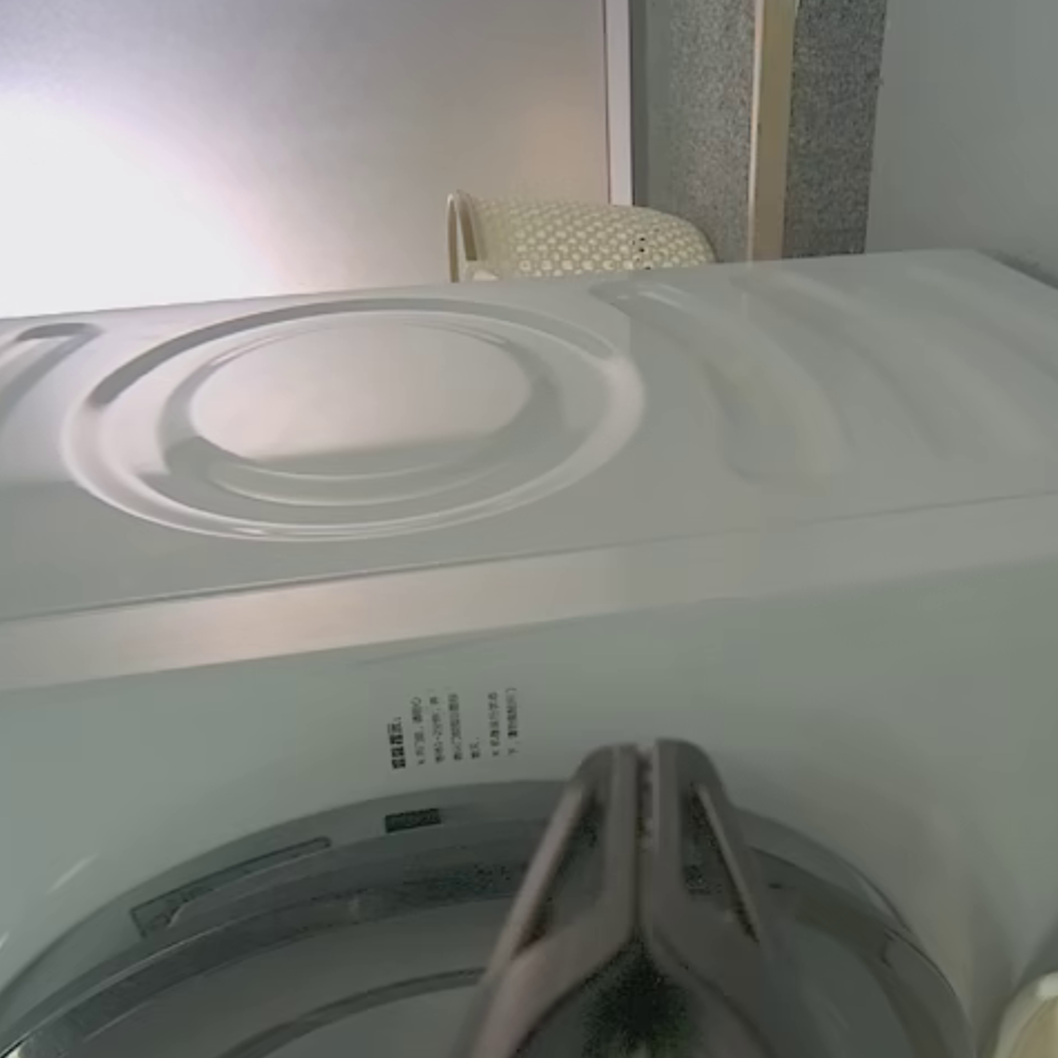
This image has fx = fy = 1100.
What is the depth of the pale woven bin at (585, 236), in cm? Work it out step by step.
Real size ≈ 23.8 cm
Edges: (448, 236), (700, 236)
Size in pixels = 700 − 448 = 252 px
Depth = focal length × real size ÷ size in pixels = 1100 × 23.8 ÷ 252 = 103.9 cm
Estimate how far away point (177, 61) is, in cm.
110.2
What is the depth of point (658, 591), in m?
0.399
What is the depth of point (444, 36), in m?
1.155
